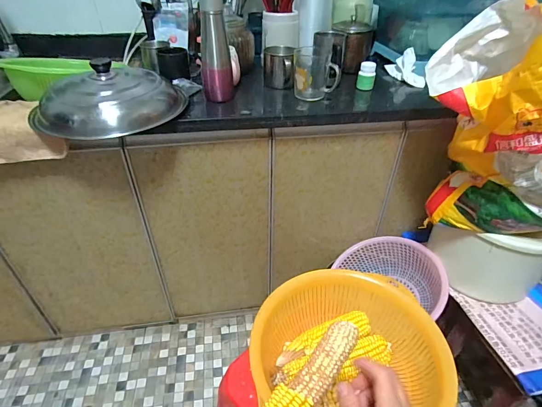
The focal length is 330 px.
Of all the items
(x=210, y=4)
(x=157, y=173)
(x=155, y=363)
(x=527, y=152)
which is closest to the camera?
(x=527, y=152)

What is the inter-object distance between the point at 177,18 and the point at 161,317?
0.949 meters

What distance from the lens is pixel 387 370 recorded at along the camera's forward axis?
31.6 centimetres

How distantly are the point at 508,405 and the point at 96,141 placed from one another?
1.149 metres

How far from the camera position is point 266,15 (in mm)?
947

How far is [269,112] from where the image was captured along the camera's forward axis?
90.5cm

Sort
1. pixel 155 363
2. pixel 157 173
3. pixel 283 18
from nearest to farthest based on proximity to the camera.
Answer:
1. pixel 157 173
2. pixel 283 18
3. pixel 155 363

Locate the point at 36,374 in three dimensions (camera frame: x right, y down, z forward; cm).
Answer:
(-73.5, 53.5, 103.9)

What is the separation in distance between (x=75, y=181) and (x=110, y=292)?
1.413 ft

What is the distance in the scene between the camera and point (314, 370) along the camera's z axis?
35.7 centimetres

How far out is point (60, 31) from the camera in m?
1.098

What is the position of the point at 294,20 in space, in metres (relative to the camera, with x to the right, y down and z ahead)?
(0.068, -0.532, 0.964)

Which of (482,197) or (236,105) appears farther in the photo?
(236,105)

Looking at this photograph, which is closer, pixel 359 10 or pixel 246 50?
pixel 246 50

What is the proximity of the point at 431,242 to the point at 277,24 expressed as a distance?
0.769 metres

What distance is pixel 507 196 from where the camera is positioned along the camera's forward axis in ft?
2.242

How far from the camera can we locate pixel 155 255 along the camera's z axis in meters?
0.957

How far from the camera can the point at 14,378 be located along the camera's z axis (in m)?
1.025

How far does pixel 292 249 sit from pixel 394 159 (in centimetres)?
41.1

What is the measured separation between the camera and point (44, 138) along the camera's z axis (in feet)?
2.214

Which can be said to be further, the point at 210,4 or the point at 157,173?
the point at 157,173

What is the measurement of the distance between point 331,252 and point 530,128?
26.14 inches

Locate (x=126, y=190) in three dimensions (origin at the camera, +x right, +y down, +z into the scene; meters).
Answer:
(-0.359, -0.033, 0.821)
